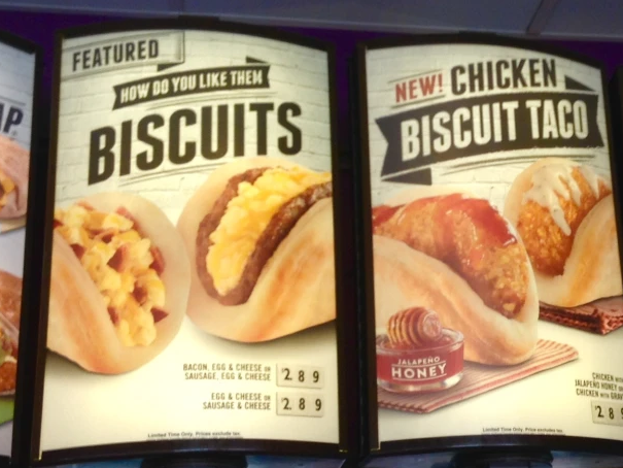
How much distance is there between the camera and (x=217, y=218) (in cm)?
174

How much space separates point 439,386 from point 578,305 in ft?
1.05

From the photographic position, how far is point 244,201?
69.3 inches

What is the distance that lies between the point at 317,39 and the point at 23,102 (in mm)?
589

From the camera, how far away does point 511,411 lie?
166 centimetres

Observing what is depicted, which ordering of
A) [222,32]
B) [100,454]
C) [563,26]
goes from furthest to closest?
[563,26] → [222,32] → [100,454]

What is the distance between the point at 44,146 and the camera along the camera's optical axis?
1.96m

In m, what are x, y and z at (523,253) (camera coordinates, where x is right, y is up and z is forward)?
(0.40, -0.04, 1.78)

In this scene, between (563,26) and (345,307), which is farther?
(563,26)

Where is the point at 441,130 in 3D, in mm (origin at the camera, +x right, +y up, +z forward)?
(253, 202, 1870)

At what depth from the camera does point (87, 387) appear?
1.64 meters

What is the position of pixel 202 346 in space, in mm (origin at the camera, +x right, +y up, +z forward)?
(-188, -194, 1662)

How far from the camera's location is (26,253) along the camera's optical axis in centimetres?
181

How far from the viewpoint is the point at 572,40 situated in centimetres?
250

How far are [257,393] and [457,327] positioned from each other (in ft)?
1.25

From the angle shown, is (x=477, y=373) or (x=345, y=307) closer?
(x=477, y=373)

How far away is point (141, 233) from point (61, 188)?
19 centimetres

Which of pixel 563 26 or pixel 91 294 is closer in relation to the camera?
pixel 91 294

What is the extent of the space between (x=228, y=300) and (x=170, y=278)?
0.11 m

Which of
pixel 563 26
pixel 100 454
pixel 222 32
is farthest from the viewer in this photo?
pixel 563 26

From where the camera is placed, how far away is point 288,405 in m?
1.63

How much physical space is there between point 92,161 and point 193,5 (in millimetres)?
737

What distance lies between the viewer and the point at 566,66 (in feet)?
6.44
